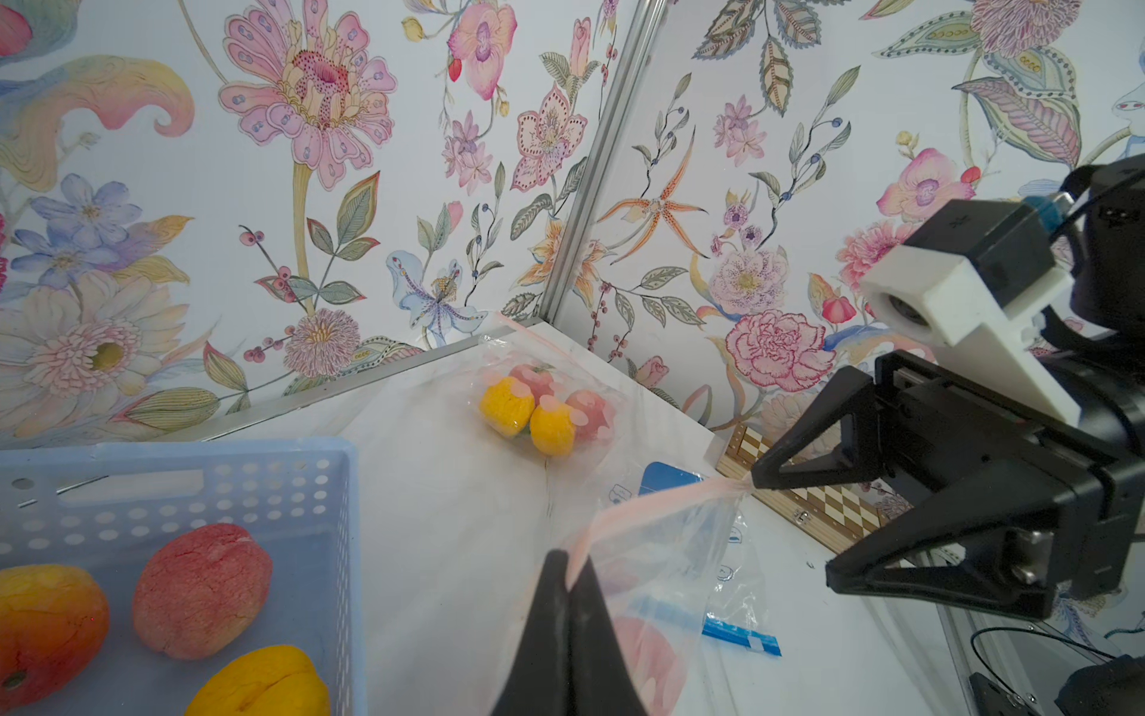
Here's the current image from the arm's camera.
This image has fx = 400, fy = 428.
- Using the yellow fruit at column 507, row 406 as the origin, is the peach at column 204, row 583 up or down along the image's vertical axis?
- down
- Which direction, right or left, would a robot push the peach to get it to the yellow fruit at column 507, row 406?
- right
- is the yellow fruit at column 507, row 406 more than 0.082 metres across
Yes or no?
- no
